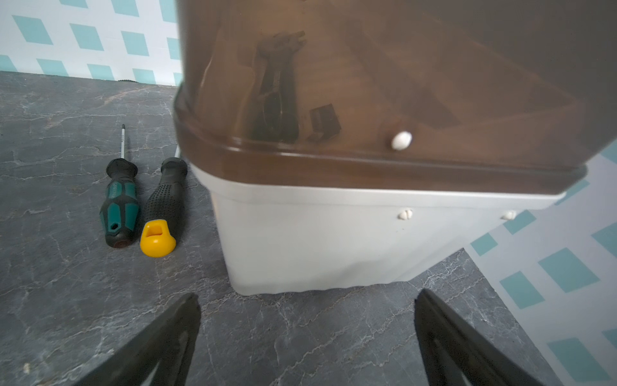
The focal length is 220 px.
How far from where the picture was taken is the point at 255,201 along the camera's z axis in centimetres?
8.3

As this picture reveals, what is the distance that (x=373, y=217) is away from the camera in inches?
4.07

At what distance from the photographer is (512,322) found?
0.206 m

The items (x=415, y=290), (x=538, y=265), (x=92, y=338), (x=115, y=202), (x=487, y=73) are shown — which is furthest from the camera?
(x=538, y=265)

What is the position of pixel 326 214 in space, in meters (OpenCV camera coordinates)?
(0.010, 0.011, 0.097)

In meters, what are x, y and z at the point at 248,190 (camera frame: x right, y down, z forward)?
(-0.020, 0.001, 0.078)

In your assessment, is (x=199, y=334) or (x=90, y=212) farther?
(x=90, y=212)

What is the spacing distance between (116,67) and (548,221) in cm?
62.0

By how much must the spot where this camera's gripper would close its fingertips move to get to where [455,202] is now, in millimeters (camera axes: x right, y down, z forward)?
(69, -44, 4)

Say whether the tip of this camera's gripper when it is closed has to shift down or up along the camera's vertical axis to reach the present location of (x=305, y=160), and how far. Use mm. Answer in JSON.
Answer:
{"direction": "up", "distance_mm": 59}

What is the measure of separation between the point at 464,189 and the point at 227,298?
169 mm

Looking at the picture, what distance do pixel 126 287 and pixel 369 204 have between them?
0.185 meters

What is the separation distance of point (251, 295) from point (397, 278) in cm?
12.6

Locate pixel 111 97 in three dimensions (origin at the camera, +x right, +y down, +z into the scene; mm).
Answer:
(-272, -118, 305)

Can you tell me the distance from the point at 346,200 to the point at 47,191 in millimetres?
274

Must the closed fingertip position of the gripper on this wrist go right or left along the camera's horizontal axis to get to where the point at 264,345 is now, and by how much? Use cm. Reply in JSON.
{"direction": "left", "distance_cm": 2.8}

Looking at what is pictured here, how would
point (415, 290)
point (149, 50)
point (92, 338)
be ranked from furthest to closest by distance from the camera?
point (149, 50) > point (415, 290) > point (92, 338)

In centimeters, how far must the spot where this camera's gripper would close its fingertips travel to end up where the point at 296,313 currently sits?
8.7

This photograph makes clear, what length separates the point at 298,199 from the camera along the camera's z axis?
8.5cm

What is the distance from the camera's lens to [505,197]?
0.100m

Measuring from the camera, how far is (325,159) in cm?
7.5

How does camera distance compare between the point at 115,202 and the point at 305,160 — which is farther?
the point at 115,202

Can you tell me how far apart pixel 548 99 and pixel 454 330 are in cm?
8.5

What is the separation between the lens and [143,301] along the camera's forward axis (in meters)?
0.156

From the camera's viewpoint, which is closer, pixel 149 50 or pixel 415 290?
pixel 415 290

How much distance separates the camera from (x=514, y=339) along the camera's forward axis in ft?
0.637

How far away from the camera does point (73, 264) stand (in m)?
0.163
